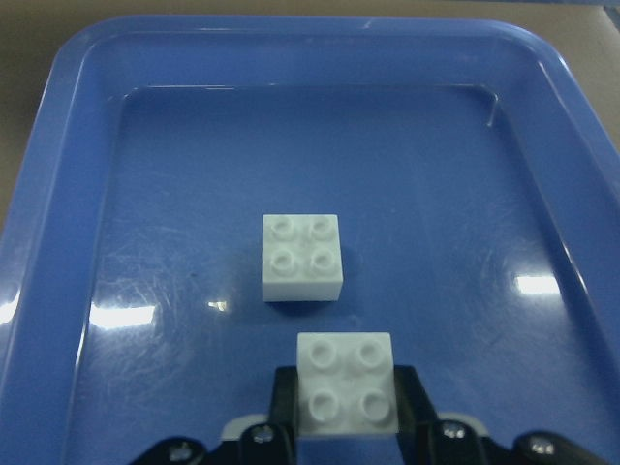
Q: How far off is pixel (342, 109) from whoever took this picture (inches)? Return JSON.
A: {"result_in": 10.1}
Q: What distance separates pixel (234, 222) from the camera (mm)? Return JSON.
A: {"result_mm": 211}
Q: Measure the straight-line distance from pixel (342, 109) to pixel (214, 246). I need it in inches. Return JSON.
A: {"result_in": 4.4}
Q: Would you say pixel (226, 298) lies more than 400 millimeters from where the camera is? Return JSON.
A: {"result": false}
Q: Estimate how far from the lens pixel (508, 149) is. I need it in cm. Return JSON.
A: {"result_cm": 24.8}
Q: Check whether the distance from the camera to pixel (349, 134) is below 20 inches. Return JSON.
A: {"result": true}
